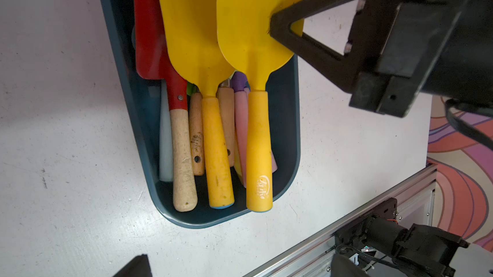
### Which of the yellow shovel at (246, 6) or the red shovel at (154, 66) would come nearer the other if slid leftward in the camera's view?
the yellow shovel

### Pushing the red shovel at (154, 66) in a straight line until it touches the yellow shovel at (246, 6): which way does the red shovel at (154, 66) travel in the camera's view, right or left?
right

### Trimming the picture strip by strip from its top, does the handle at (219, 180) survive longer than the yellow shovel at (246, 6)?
yes

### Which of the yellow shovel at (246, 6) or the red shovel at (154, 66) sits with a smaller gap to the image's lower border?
the red shovel

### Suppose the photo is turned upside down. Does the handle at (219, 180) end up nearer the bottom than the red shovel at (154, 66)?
no

